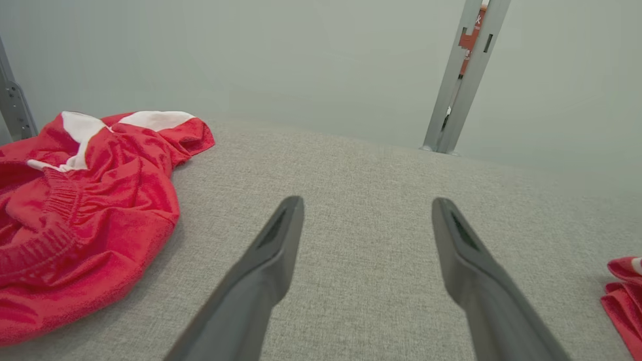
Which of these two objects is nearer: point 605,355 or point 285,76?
point 605,355

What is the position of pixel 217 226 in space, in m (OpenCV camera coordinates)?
(-0.079, 0.036, 0.253)

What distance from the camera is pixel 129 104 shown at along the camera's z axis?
784 millimetres

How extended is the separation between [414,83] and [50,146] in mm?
599

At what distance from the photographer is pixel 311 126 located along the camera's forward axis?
75.0cm

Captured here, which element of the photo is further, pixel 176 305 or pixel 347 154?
pixel 347 154

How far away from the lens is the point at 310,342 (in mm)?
182

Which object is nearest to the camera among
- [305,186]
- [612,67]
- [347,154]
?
[305,186]

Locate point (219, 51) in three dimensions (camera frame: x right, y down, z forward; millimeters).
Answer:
(-208, -268, 693)

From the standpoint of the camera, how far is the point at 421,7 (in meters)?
0.596

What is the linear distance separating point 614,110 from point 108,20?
109.0 centimetres

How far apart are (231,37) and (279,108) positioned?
0.550 ft

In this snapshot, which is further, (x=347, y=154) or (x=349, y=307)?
(x=347, y=154)

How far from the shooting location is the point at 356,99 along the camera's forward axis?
0.706 m

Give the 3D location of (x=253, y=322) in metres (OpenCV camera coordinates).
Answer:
(-0.014, 0.031, 0.069)

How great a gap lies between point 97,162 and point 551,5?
0.741 meters

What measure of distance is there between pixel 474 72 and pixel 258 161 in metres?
0.525

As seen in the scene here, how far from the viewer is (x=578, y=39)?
0.576 metres

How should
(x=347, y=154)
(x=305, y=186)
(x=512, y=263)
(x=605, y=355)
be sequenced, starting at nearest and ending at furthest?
(x=605, y=355) < (x=512, y=263) < (x=305, y=186) < (x=347, y=154)

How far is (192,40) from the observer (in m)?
0.689

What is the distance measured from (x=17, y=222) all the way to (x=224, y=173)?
0.486ft

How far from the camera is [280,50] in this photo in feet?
2.213

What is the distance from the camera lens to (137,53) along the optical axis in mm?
718
